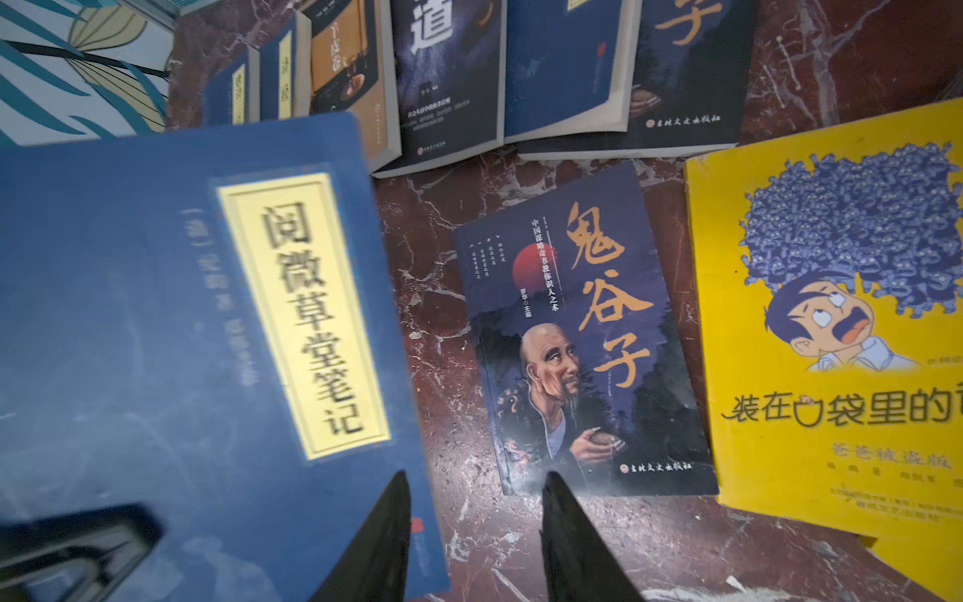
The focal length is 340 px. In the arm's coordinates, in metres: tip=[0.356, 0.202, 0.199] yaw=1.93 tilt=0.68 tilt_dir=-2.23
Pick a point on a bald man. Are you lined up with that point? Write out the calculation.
Bald man: at (549, 371)
Where the gripper would land, going straight down: (565, 392)
Error right in the image: about -0.012 m
Error up in the image: about 0.014 m
Image right, in the arm's axes = (cos(yaw), sin(yaw)) = (cos(1.93), sin(1.93)) = (-0.352, 0.936)
Image up, in the arm's axes = (-sin(yaw), cos(yaw)) = (-0.936, -0.352)
Move = error right * image right + error up * image up = -0.012 * (-0.352, 0.936) + 0.014 * (-0.936, -0.352) = (-0.009, -0.016) m
Goal = tip + move = (0.356, 0.202) + (-0.009, -0.016) = (0.347, 0.186) m
Length of the move = sqrt((-0.009)^2 + (-0.016)^2) = 0.018 m
Lined up (within 0.02 m)? 0.018 < 0.02, so yes
